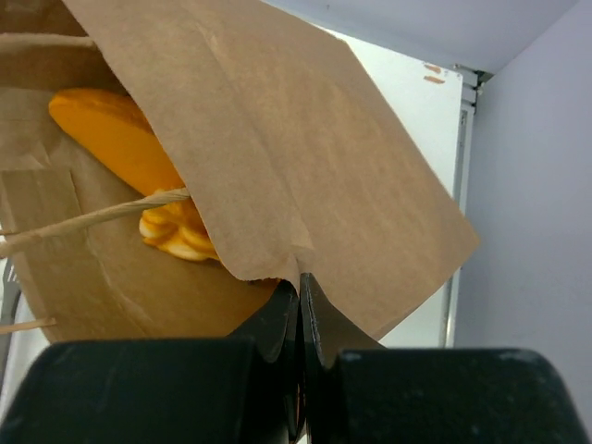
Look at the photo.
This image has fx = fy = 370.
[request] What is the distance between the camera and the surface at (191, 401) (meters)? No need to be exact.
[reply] I'd estimate 0.03 meters.
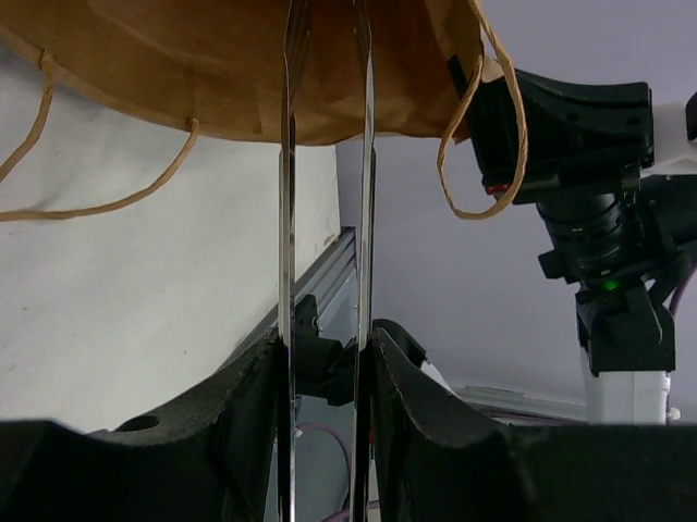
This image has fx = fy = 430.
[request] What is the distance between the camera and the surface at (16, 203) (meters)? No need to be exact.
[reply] I'd estimate 0.20 meters.
